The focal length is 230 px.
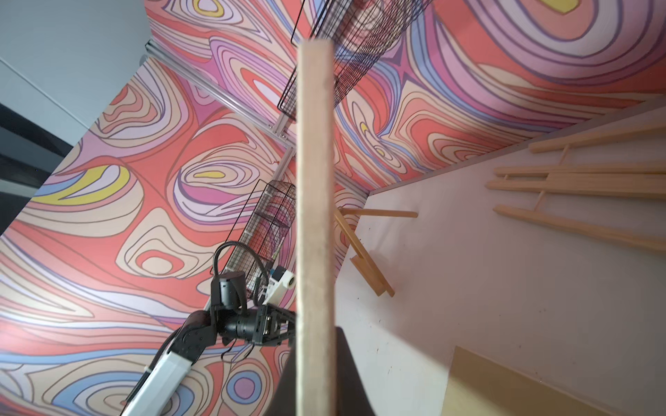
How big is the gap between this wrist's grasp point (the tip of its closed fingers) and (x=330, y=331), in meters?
0.040

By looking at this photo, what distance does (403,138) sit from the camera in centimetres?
68.7

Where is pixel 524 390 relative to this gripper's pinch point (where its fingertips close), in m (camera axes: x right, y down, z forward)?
(0.272, 0.178, 0.217)

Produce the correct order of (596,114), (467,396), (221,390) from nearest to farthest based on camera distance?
(467,396)
(596,114)
(221,390)

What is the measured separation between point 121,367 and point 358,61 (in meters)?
1.015

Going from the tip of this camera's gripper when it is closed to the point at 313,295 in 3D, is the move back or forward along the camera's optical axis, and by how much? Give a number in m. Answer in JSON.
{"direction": "back", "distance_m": 0.034}

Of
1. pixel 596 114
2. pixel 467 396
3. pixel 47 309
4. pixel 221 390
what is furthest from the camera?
pixel 221 390

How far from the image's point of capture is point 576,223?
1.127 ft

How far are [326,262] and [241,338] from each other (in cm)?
50.7

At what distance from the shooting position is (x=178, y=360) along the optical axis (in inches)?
17.59

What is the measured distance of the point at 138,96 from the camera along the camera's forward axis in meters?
0.771

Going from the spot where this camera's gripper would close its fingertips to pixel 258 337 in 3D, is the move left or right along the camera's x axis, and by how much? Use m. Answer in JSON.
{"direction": "left", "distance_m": 0.118}

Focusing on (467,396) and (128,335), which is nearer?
(467,396)

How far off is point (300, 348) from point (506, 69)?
0.570 meters

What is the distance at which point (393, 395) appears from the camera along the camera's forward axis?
0.475m

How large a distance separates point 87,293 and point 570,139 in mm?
1190

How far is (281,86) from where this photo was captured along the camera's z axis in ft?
2.383

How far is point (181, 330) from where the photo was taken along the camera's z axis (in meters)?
0.453

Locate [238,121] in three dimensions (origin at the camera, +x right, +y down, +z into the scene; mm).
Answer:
(-316, -306, 890)

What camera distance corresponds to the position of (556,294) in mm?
333

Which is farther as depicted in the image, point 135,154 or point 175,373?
point 135,154

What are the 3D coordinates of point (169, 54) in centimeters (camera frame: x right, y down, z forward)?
(-53.5, -50.6, 82.2)

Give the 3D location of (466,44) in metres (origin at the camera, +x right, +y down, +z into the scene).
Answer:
(0.264, -0.278, 0.424)

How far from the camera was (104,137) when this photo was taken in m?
0.721

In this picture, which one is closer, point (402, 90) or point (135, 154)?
point (402, 90)

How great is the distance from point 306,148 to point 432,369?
518 mm

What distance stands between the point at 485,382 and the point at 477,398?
2.5 cm
